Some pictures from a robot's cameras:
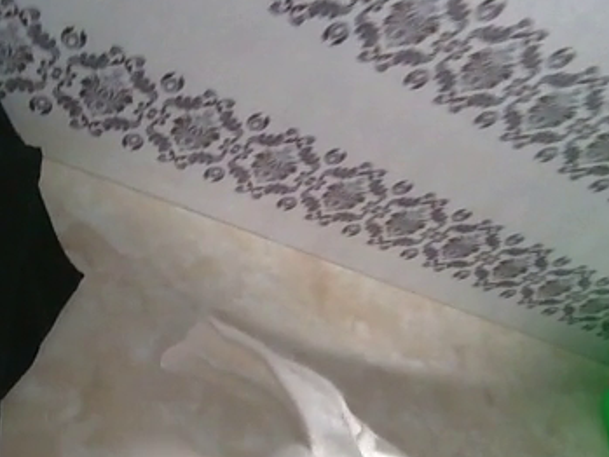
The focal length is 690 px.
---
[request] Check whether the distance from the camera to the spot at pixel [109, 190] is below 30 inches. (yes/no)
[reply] yes
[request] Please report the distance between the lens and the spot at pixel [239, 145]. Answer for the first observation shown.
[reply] 17.7 inches
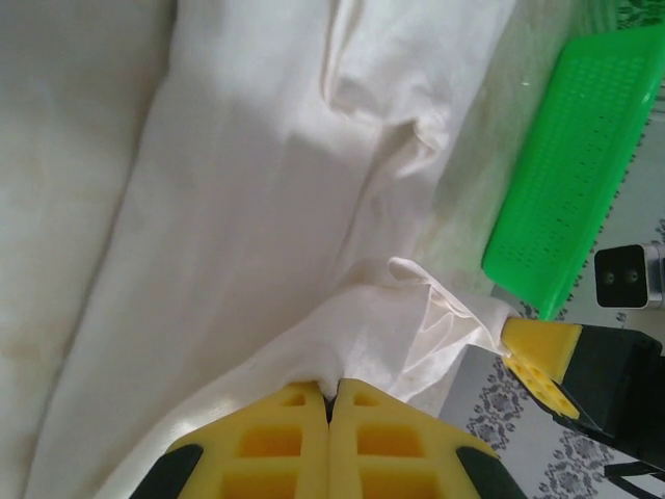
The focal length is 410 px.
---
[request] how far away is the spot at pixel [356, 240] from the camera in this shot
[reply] 10.2 inches
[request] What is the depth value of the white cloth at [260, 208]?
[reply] 7.2 inches
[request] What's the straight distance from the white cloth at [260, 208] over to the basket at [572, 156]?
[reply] 16.1 inches
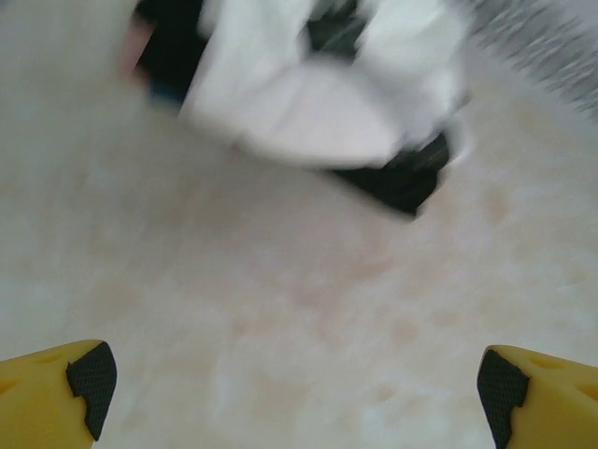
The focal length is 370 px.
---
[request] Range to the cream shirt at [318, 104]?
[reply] 10.1 inches
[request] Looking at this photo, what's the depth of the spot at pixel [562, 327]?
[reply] 14.9 inches
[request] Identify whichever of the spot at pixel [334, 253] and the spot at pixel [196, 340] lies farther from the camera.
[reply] the spot at pixel [334, 253]
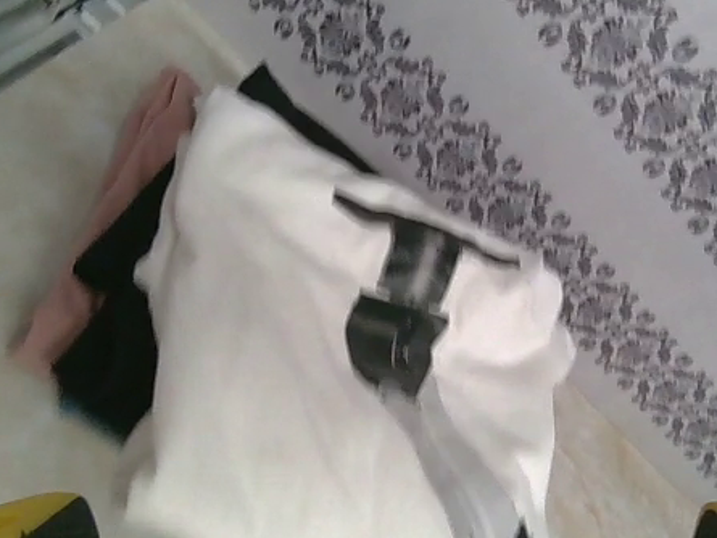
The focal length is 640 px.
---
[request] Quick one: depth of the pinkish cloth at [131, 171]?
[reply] 13.1 inches
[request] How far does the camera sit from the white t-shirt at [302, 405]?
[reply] 10.3 inches
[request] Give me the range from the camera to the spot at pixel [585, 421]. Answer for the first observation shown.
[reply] 26.1 inches
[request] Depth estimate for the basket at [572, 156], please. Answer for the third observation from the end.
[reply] 17.6 inches
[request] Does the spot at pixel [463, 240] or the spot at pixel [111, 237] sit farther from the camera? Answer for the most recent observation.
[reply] the spot at pixel [463, 240]
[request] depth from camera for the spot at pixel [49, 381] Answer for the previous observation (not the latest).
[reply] 2.8 inches
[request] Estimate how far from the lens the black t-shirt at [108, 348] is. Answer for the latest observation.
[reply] 10.1 inches
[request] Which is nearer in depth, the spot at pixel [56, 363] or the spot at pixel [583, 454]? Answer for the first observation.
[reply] the spot at pixel [56, 363]
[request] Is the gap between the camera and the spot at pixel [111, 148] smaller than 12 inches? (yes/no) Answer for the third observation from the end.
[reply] yes
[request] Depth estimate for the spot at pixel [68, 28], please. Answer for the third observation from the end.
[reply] 4.2 inches
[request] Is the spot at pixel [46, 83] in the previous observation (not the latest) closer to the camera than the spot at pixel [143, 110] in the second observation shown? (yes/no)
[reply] no
